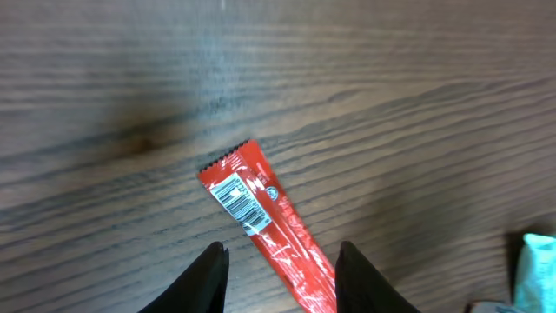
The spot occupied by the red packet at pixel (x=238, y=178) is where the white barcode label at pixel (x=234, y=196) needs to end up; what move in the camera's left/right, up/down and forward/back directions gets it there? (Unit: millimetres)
right 2 mm, up 9 mm, back 1 mm
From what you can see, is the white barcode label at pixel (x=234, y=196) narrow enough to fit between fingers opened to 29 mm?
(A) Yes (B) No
A
